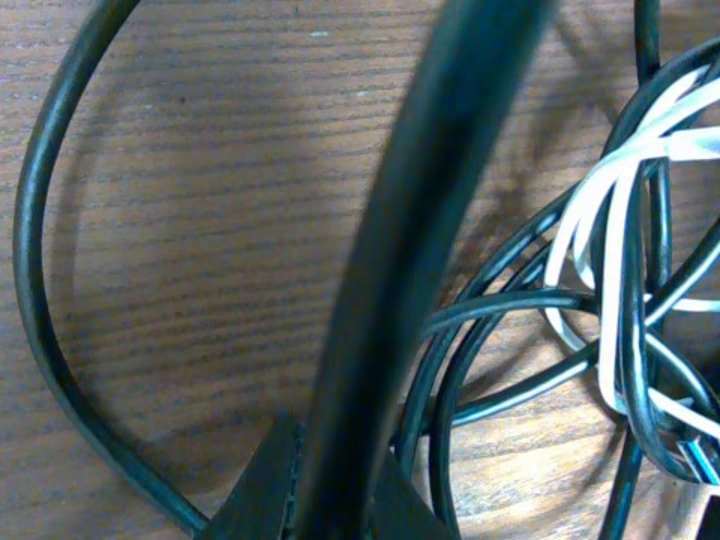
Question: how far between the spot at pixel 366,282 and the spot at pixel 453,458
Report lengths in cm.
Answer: About 4.8 centimetres.

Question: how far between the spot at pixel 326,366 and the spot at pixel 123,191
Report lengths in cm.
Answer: About 5.9 centimetres.

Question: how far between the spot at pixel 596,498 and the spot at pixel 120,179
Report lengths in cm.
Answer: About 14.2 centimetres.

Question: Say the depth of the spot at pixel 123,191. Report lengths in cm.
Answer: Around 10.1 centimetres.

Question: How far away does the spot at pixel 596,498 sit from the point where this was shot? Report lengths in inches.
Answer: Approximately 5.2 inches.

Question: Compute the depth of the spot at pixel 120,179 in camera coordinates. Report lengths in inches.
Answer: 4.0 inches from the camera.

